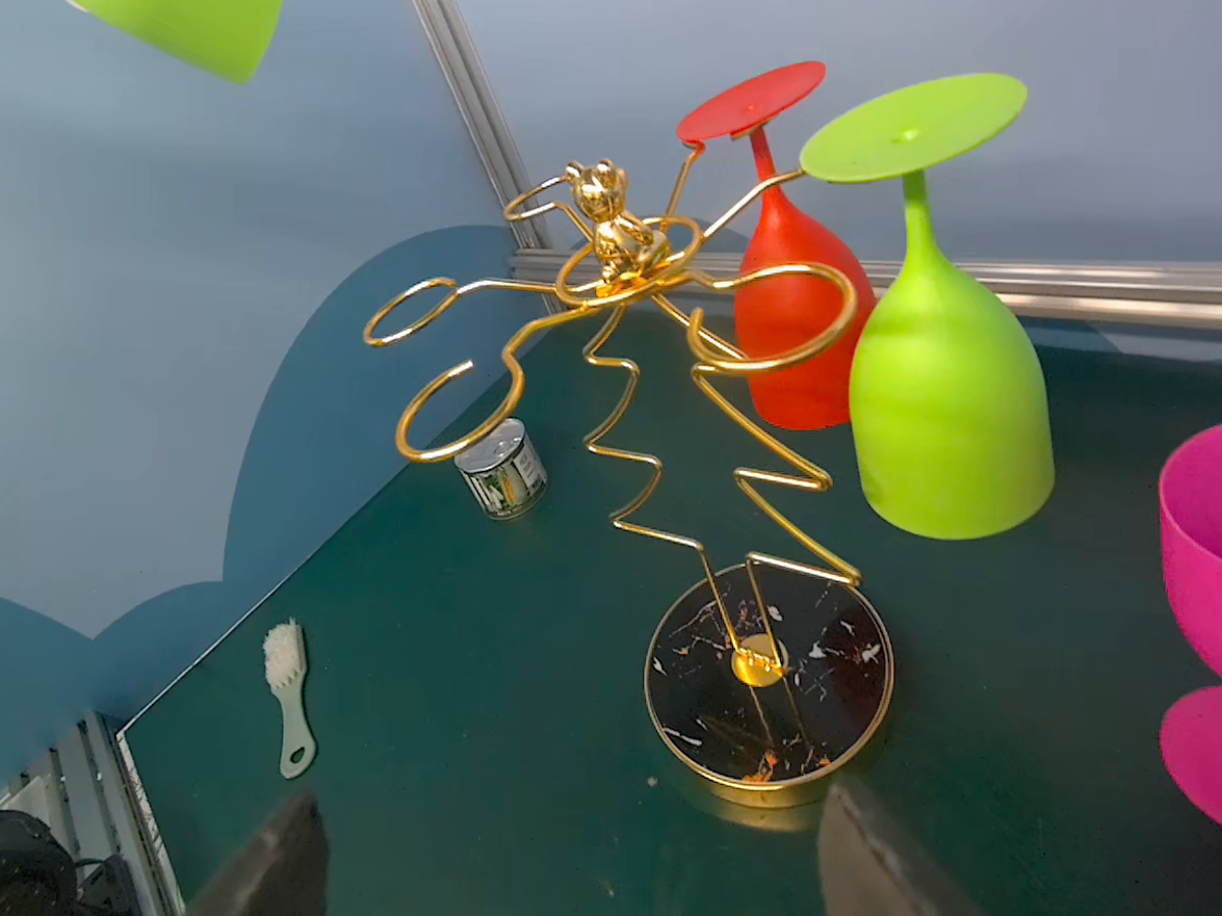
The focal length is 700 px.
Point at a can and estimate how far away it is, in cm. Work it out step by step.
Location: (500, 465)
Endpoints: (484, 438), (529, 509)
Span in pixels = √((529 − 484)² + (509 − 438)²) = 84 px
Real span ≈ 7.9 cm
Depth = focal length × real span ÷ span in pixels = 700 × 7.9 ÷ 84 = 65.8 cm
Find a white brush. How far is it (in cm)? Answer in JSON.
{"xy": [285, 638], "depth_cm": 67.7}
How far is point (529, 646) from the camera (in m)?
0.565
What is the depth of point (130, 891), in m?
0.534
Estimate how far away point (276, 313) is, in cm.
79.2
